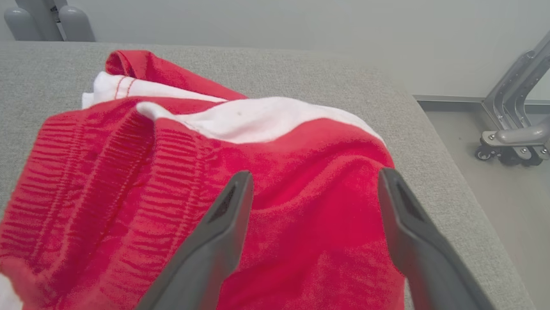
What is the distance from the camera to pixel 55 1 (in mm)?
505

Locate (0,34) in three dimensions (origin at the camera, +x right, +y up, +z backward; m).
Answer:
(-0.436, 0.191, -0.531)

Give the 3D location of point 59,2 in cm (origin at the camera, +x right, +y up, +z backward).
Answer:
(-33.0, 23.5, -50.7)

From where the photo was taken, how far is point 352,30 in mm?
571

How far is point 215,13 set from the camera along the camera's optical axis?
54.2 cm

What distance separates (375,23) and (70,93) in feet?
1.649

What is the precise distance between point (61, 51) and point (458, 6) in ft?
1.970

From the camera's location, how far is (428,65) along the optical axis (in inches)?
25.51

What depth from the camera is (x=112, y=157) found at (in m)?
0.134

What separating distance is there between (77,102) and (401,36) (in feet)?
1.813

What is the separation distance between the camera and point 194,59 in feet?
0.937

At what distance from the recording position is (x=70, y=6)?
0.518 meters

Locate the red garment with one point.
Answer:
[93,195]

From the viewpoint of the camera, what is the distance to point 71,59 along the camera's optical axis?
0.264m
